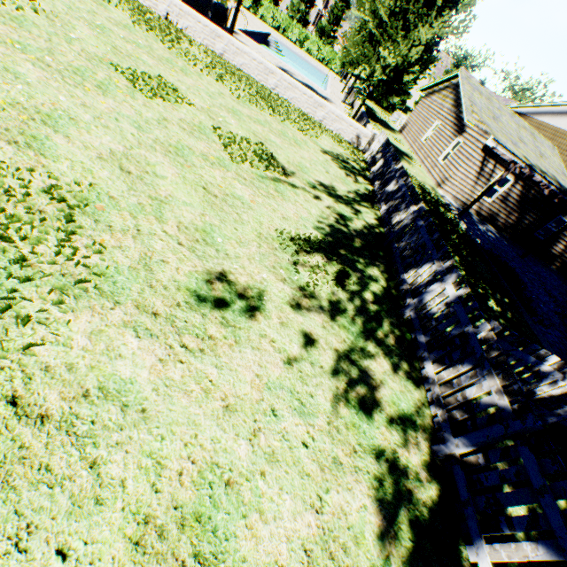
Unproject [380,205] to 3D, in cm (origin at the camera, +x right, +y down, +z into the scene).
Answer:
(312, -252, 911)

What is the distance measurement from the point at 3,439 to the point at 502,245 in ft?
65.6

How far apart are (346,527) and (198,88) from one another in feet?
33.9

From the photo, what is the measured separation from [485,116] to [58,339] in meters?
24.4

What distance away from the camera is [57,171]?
12.1 feet

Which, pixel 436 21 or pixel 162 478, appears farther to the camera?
pixel 436 21

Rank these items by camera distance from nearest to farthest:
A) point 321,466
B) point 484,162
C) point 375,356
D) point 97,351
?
1. point 97,351
2. point 321,466
3. point 375,356
4. point 484,162

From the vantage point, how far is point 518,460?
4449mm

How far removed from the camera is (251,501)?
2.39 meters

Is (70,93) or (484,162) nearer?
(70,93)

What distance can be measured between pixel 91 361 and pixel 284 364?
78.2 inches

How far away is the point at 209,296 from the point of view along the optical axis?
359 centimetres

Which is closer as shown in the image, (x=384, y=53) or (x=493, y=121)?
(x=384, y=53)

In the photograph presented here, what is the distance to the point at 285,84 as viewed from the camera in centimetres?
1246

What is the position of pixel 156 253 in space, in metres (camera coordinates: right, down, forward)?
(-1.62, -0.38, 3.61)

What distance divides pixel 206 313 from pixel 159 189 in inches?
93.3

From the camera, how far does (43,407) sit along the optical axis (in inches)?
84.4

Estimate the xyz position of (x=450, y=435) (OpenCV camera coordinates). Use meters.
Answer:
(2.14, 1.95, 3.64)

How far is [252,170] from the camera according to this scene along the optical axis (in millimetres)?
6527

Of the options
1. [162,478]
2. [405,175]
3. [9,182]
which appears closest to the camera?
[162,478]

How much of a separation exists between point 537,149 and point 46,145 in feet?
93.4

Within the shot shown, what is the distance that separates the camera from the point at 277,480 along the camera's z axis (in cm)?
260

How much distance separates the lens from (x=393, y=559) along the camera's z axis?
264cm
